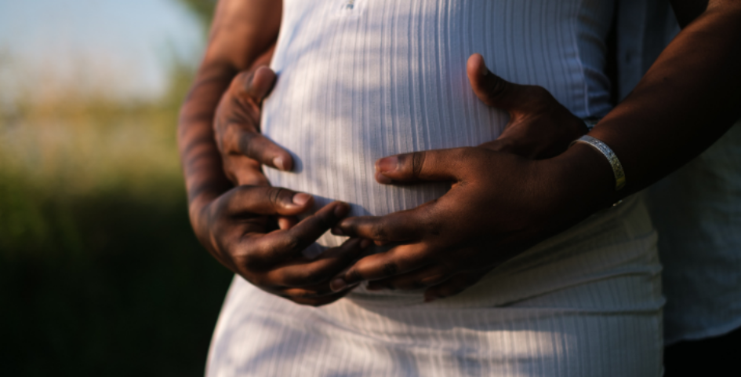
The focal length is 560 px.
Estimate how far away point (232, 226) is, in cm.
51.3
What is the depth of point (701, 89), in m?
0.427
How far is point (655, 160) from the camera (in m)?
0.430
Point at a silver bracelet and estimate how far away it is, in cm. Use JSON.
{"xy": [608, 155], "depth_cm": 41.6}
